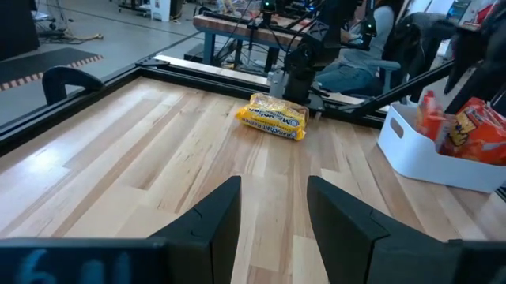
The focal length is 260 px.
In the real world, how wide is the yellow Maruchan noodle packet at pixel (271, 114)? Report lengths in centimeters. 11.8 cm.
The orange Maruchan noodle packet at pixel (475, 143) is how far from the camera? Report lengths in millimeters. 418 mm.
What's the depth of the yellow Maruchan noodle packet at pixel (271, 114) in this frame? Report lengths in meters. 0.471 m.
